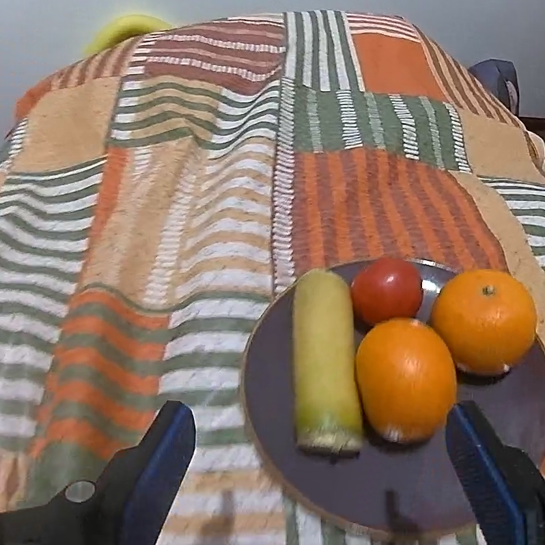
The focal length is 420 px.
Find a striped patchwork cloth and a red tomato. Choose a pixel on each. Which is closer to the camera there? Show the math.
Striped patchwork cloth: pixel (171, 179), depth ≈ 34.4 cm
Red tomato: pixel (387, 290), depth ≈ 25.4 cm
Depths: 25.4 < 34.4
Closer: red tomato
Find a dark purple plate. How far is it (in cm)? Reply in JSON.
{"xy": [395, 490], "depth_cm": 20.3}
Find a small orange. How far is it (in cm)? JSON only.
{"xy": [485, 315], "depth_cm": 22.6}
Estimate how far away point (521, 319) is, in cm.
22.8
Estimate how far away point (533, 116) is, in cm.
174.3
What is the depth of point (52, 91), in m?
0.380
